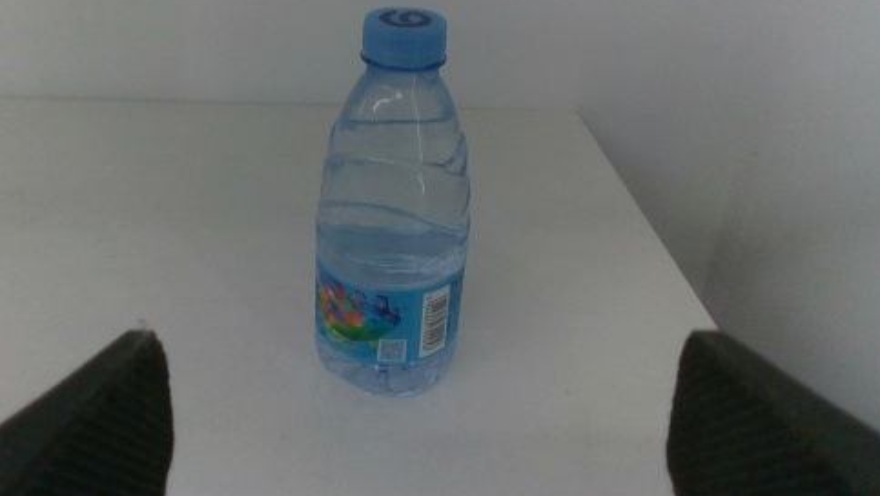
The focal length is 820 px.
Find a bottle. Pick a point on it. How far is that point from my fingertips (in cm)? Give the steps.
Where the fingertips would meet: pixel (418, 400), depth ≈ 11.9 cm
Bottle: pixel (392, 203), depth ≈ 32.5 cm
Ahead = object depth − fingertip depth = 32.5 − 11.9 = 20.6 cm
Right of the fingertips ≈ 0.3 cm
Down from the fingertips ≈ -2.2 cm
Distance = √(ahead² + right² + down²) = √(20.6² + 0.3² + (-2.2)²) = 20.7 cm
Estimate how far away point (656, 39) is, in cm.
62.3
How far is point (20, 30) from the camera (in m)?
0.597
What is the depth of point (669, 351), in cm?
40.5
